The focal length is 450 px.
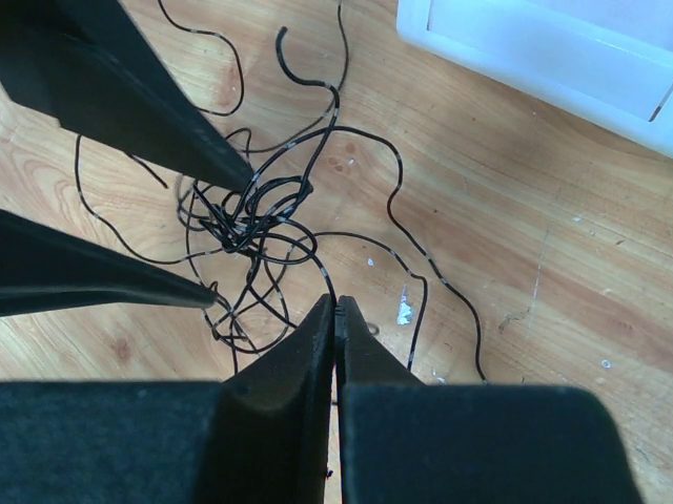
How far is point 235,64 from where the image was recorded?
26.6 cm

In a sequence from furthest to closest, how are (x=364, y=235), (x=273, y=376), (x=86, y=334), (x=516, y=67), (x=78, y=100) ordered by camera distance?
(x=86, y=334), (x=364, y=235), (x=516, y=67), (x=78, y=100), (x=273, y=376)

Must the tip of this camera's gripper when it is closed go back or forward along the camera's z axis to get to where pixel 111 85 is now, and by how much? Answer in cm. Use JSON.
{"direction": "back", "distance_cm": 3.2}

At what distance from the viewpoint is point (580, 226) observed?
0.573 ft

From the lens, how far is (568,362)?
0.557 ft

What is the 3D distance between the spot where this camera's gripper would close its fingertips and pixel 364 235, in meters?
0.07

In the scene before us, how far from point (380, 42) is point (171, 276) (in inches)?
6.43

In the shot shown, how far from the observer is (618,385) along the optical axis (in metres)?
0.16

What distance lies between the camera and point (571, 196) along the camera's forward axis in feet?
0.58

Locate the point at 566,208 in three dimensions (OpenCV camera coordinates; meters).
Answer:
(0.093, -0.018, 0.178)

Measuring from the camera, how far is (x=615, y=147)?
17.3 cm

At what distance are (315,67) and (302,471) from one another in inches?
8.68

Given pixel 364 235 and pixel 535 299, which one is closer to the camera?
pixel 535 299

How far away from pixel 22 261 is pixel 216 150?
0.06 metres

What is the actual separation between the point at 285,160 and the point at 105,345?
15.8 cm

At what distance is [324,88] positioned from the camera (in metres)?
0.24

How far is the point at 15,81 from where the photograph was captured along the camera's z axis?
12.9 cm

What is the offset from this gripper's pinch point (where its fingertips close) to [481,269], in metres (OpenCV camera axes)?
(0.061, -0.011, 0.040)

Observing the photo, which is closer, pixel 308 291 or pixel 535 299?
pixel 535 299

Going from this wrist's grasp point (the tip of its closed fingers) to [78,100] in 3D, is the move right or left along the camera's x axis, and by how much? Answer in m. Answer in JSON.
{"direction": "left", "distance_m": 0.073}

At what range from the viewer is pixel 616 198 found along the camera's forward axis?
17.1 centimetres

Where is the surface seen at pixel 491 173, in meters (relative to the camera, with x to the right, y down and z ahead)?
(0.067, -0.034, 0.193)

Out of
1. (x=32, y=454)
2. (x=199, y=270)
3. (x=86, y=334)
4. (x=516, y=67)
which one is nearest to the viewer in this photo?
(x=32, y=454)

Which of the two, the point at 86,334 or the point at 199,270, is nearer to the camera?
the point at 199,270

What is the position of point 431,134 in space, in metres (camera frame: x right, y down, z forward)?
(0.044, -0.054, 0.207)

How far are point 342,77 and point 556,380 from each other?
0.17m
